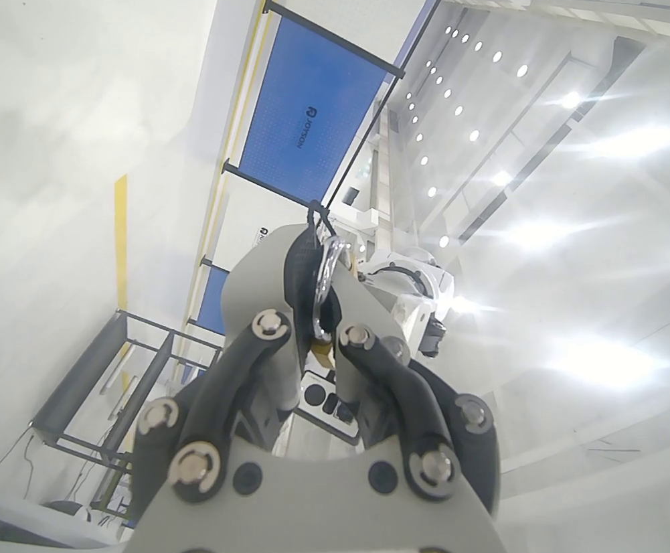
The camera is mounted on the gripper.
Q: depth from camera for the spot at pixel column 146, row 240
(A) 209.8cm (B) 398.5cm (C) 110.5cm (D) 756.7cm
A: (A)
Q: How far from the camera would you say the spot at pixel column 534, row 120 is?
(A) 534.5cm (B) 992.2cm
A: (A)
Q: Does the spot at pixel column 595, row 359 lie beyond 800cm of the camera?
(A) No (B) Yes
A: (A)
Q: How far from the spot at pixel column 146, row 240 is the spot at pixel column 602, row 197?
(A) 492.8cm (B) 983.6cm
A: (A)
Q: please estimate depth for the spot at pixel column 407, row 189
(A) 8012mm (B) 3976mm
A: (A)
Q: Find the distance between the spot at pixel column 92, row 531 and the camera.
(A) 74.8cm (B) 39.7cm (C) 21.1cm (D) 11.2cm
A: (B)
